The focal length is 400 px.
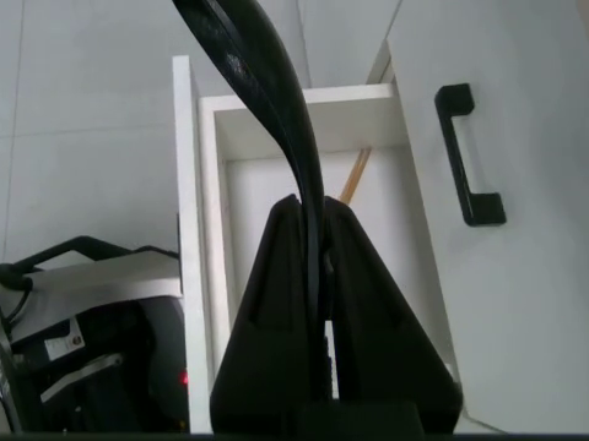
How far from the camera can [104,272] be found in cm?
63.8

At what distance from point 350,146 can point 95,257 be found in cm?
46.0

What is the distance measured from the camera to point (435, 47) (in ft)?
1.068

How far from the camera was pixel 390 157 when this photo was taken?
0.546 meters

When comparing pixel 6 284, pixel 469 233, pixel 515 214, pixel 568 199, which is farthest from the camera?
pixel 6 284

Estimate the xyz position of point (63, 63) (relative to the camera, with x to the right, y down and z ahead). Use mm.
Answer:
(-574, -391, 965)

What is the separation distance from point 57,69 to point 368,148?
0.845m

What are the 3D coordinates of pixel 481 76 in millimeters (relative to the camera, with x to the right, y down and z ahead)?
(121, -93, 260)

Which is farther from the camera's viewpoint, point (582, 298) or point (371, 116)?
point (371, 116)

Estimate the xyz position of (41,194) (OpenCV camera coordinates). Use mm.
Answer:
(-571, -59, 877)

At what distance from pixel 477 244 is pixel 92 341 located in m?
0.607

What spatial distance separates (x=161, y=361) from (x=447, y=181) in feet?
1.661

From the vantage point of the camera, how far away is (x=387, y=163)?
544 millimetres

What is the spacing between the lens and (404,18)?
388 mm

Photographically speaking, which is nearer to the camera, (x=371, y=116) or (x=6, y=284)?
(x=371, y=116)

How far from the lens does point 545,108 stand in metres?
0.203

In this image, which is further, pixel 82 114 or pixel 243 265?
pixel 82 114

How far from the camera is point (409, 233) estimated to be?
517 millimetres

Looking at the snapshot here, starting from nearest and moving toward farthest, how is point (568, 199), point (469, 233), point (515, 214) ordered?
1. point (568, 199)
2. point (515, 214)
3. point (469, 233)

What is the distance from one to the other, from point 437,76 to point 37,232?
87.3cm

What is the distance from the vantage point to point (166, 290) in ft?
2.050

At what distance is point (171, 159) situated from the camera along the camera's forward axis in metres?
0.916

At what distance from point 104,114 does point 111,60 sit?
5.89 inches
